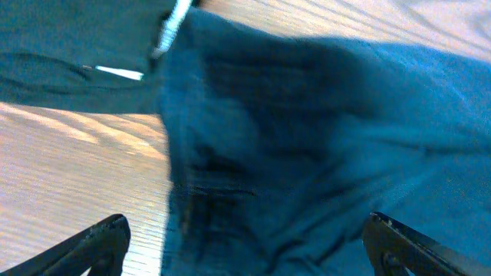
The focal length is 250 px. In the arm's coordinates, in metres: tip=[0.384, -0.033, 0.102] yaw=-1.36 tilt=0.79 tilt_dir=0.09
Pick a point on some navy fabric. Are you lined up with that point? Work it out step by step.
Navy fabric: pixel (327, 129)
Spot straight below the gripper: (228, 224)
Error right in the picture ≈ 0.090 m
Error up in the picture ≈ 0.086 m
Picture right, in the arm's axes = (cos(yaw), sin(yaw)) = (cos(-1.36), sin(-1.36)) = (0.209, -0.978)
Picture up, in the arm's axes = (-sin(yaw), cos(yaw)) = (0.978, 0.209)
Move = error right × picture right + error up × picture up = 0.090 × (0.209, -0.978) + 0.086 × (0.978, 0.209) = (0.103, -0.070) m
Target = tip + move = (0.384, -0.033) + (0.103, -0.070) = (0.487, -0.103) m
Distance to move = √(0.103² + (-0.070)²) = 0.125 m
Lined up (within 0.02 m)? 0.125 ≥ 0.02, so no
